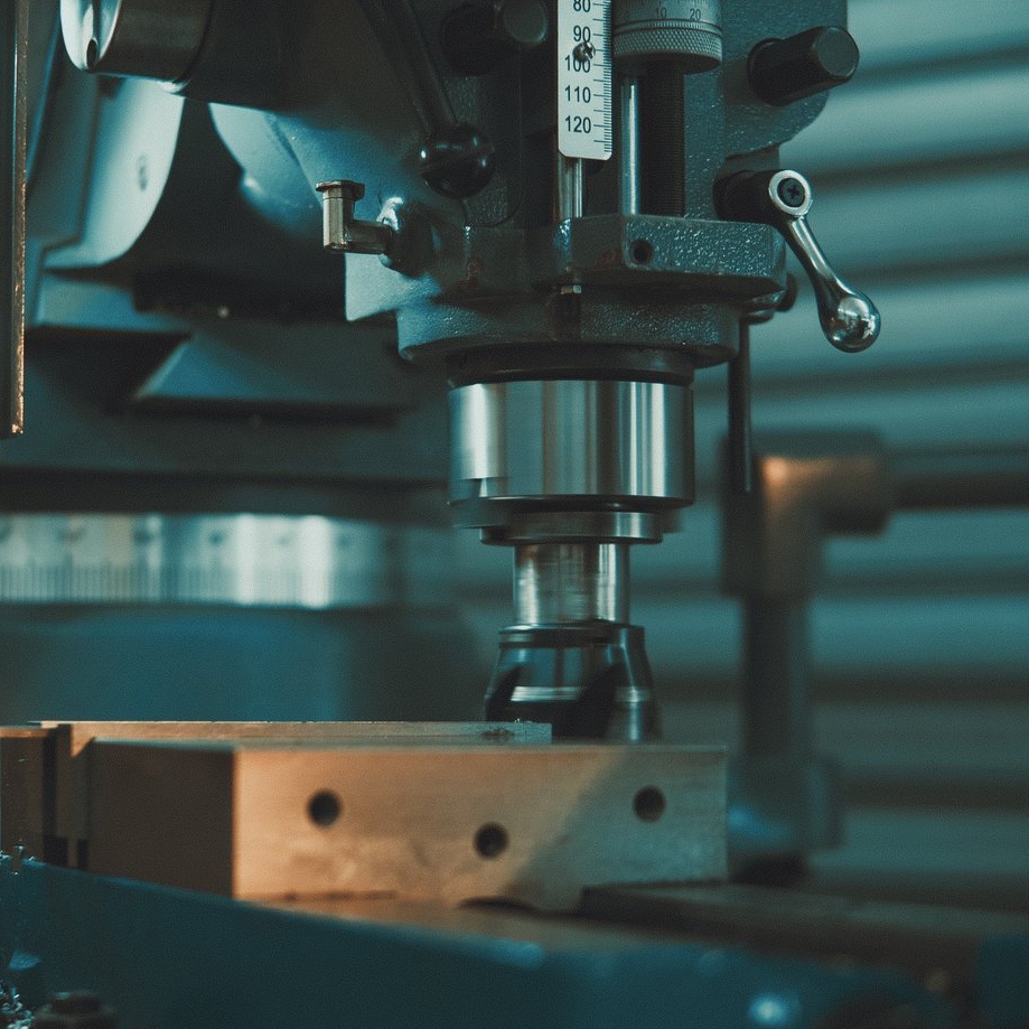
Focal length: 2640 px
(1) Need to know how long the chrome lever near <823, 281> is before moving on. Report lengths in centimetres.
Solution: 6.7
